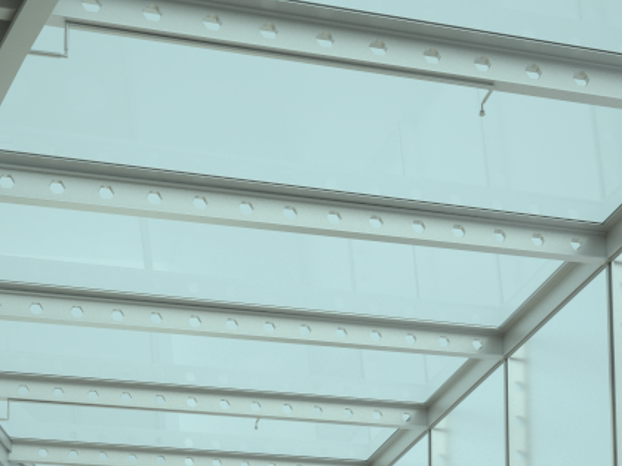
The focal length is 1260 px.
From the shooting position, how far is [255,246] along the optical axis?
9.59 meters

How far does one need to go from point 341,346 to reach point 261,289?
885 millimetres

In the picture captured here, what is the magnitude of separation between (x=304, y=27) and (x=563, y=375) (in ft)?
12.1

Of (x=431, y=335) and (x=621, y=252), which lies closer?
(x=621, y=252)

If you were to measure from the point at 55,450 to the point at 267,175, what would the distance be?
5377 millimetres

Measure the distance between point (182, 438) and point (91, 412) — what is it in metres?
1.14

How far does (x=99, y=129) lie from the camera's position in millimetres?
8246

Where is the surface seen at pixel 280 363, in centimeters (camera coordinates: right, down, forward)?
(-27, 107, 1142)

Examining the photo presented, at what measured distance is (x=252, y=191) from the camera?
892 cm

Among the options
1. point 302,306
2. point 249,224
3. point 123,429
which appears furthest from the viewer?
point 123,429

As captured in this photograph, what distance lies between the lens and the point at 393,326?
425 inches

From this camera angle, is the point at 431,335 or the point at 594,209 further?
the point at 431,335

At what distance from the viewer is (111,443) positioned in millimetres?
13064

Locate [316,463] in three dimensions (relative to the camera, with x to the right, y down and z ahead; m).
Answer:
(0.05, 2.34, 13.75)

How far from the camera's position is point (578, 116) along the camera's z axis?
8.38 meters

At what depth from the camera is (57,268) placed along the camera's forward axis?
9.75 meters

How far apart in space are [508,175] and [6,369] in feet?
15.8

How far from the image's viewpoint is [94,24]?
7.05m

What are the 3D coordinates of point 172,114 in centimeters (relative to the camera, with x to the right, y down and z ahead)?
(-81, -63, 815)

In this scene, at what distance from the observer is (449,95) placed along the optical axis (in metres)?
8.13

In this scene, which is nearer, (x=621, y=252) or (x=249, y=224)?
(x=249, y=224)

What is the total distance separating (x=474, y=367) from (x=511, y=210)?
2553 mm

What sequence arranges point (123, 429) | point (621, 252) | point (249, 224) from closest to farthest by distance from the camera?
point (249, 224) → point (621, 252) → point (123, 429)
